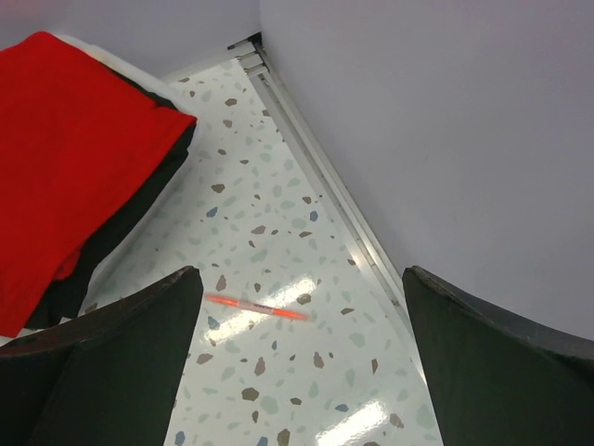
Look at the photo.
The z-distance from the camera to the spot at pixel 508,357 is 7.3 centimeters.
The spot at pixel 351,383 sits 46.0 centimeters from the camera.
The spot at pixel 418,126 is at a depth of 34.5 centimeters.
